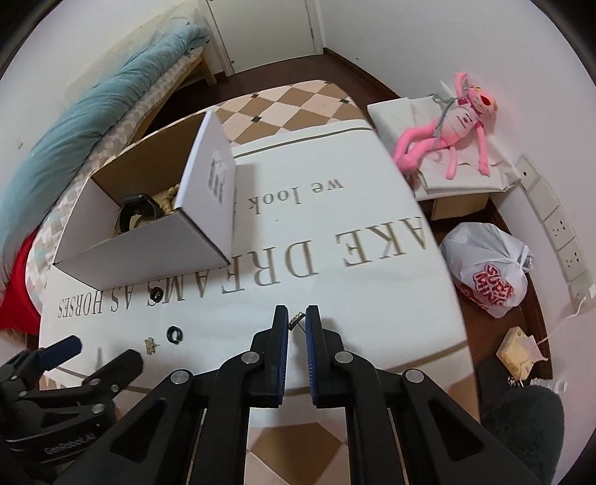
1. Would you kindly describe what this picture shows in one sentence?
A black two-fingered gripper reaches over a table with printed lettering, an open box and a few small objects on it, in a room with a bed, a door and a plush toy near the wall.
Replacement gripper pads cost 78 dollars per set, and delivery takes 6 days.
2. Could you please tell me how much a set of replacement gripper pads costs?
A set of replacement gripper pads costs 78 dollars.
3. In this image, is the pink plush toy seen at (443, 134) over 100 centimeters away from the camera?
nope
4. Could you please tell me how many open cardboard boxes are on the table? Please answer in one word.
One
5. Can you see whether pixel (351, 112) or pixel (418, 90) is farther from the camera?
pixel (418, 90)
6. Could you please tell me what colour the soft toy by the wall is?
The soft toy is pink.
